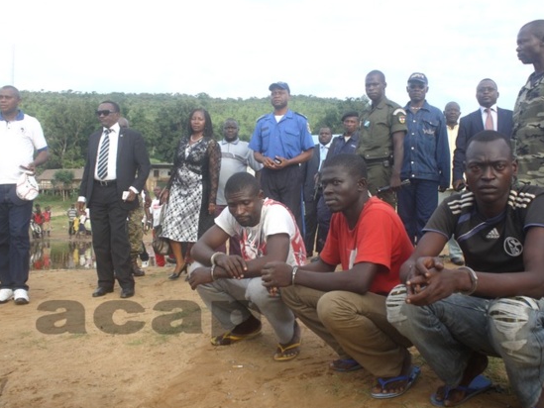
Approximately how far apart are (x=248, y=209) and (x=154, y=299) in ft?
7.56

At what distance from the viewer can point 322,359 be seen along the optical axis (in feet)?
11.7

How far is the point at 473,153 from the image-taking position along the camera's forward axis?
270cm

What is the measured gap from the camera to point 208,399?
2981 millimetres

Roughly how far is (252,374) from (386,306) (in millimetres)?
1108

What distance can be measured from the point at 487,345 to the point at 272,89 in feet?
14.0

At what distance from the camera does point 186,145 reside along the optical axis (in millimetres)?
6267

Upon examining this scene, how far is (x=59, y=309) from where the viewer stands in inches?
203

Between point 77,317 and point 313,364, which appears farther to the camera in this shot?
point 77,317

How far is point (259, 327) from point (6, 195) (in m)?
3.05

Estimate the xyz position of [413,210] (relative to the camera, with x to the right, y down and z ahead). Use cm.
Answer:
(154, 7, 591)

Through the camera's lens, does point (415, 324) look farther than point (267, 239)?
No

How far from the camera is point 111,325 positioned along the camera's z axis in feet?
15.0

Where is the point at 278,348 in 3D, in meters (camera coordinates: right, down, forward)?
(0.05, 0.97, 3.65)

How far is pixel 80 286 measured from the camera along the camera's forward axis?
20.8 feet

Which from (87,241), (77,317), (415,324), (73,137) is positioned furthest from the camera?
(73,137)

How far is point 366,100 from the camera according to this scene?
4676 cm

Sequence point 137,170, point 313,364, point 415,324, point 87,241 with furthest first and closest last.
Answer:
point 87,241 > point 137,170 > point 313,364 > point 415,324

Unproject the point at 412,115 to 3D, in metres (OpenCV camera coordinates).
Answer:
(1.56, -0.98, 6.00)

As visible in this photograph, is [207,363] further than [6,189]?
No

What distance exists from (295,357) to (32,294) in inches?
143

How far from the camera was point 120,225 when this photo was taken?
561 centimetres

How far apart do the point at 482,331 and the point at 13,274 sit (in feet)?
15.4
